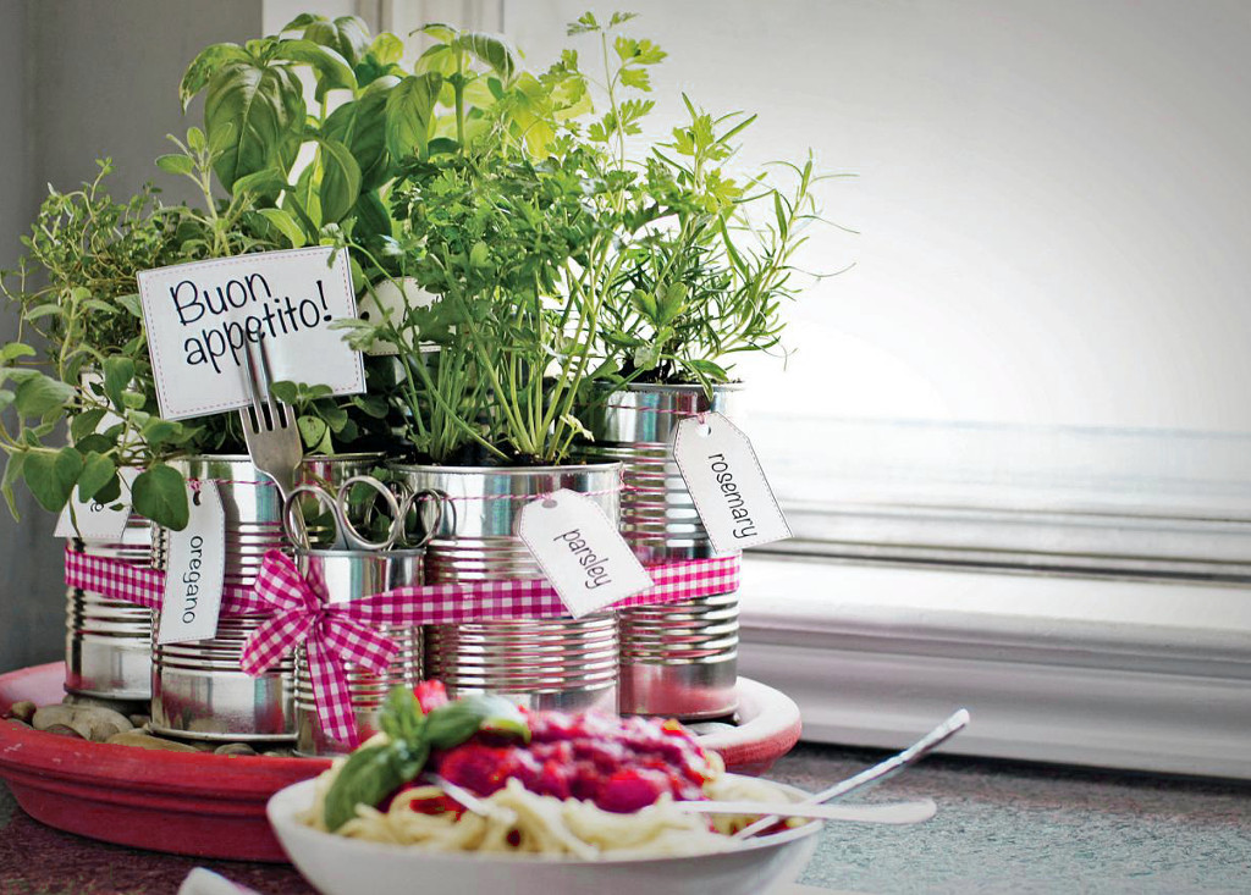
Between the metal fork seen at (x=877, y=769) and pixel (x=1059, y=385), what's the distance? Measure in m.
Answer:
Best guess: 0.605 m.
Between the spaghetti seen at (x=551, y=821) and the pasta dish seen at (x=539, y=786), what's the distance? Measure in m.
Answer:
Best guess: 0.029 m.
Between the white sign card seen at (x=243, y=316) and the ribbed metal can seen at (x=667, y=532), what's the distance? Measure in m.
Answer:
Best guess: 0.232 m.
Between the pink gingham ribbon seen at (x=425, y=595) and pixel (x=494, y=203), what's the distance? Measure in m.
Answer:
Best guess: 0.179 m.
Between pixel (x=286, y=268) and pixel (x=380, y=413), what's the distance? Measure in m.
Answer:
Best guess: 0.092 m.
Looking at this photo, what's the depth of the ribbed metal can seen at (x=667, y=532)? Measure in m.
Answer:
The camera is 1.065 m from the ribbed metal can seen at (x=667, y=532).
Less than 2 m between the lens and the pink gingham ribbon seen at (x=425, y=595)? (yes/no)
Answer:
Yes.
